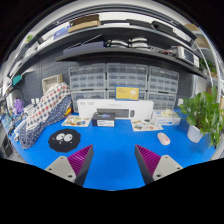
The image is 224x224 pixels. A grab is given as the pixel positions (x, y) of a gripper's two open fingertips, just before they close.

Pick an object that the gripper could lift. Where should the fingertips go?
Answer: [[158, 144], [171, 143]]

